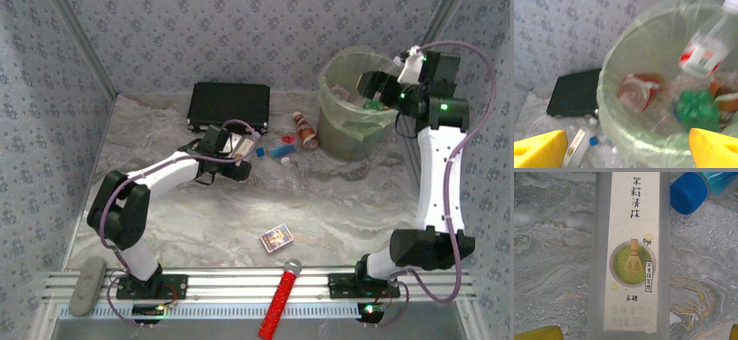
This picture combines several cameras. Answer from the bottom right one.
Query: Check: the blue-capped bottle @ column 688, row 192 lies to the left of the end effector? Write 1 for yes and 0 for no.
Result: 0
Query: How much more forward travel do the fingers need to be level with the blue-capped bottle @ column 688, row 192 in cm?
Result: 8.2cm.
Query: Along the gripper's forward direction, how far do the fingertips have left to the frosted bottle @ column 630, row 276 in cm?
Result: The frosted bottle @ column 630, row 276: 2.5cm.
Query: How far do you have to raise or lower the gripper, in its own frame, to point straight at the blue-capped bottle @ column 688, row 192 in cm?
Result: Offset is 7.1cm up.
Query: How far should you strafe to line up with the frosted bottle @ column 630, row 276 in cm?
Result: 0.9cm left or so.
